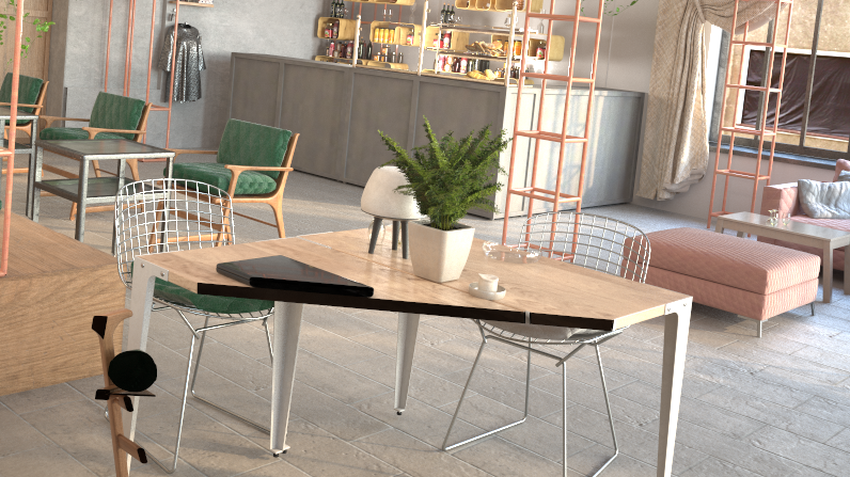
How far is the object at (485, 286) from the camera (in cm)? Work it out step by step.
Edges: (468, 288), (505, 288)
Physical span ≈ 11.3 cm
Span in pixels = 505 - 468 = 37 px
Focal length ≈ 950 px
Distance = focal length * physical span / span in pixels = 950 * 11.3 / 37 = 290.1 cm
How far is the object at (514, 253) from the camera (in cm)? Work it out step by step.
Edges: (482, 246), (540, 256)
Physical span ≈ 21.4 cm
Span in pixels = sqrt((540 - 482)^2 + (256 - 246)^2) = 59 px
Distance = focal length * physical span / span in pixels = 950 * 21.4 / 59 = 344.6 cm
